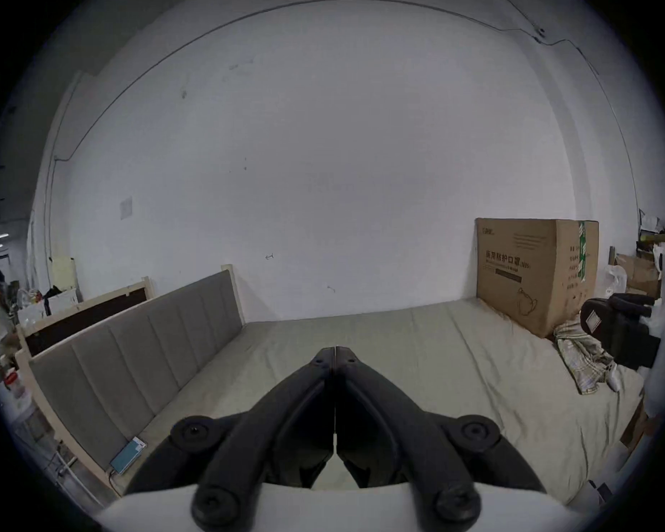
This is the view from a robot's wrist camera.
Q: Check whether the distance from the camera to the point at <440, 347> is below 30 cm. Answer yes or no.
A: no
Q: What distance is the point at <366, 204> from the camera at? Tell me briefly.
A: About 104.5 cm.
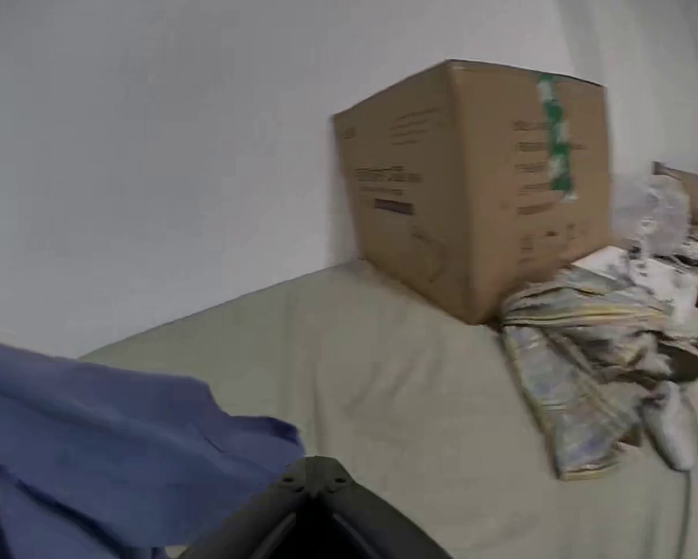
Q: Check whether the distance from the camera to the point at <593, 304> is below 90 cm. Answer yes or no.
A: yes
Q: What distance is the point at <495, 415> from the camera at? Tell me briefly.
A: About 40.1 cm.
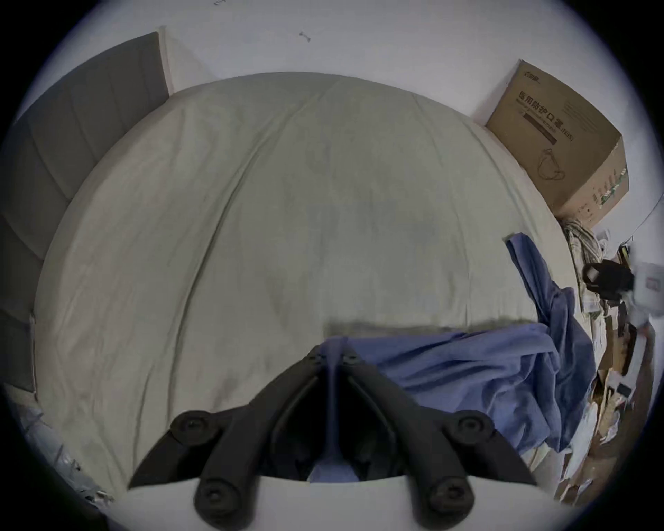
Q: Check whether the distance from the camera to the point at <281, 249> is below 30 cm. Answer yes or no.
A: yes
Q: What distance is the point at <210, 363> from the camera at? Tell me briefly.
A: About 11.8 cm.
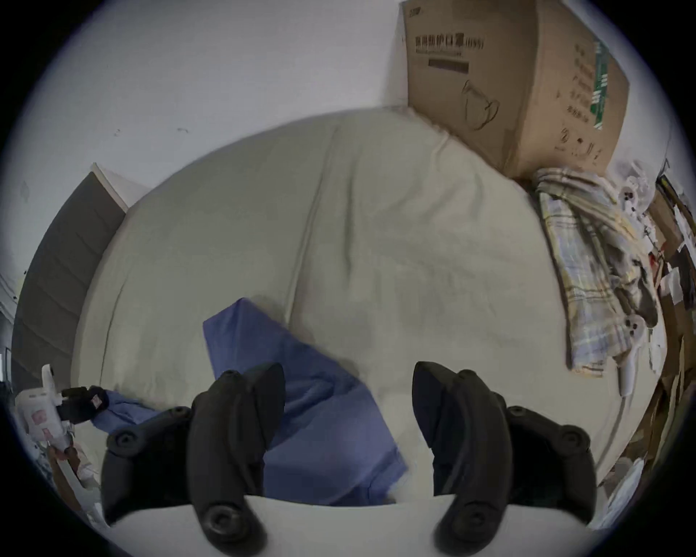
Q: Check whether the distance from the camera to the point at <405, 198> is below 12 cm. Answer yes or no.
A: no
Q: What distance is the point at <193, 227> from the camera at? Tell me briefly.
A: About 33.6 cm.
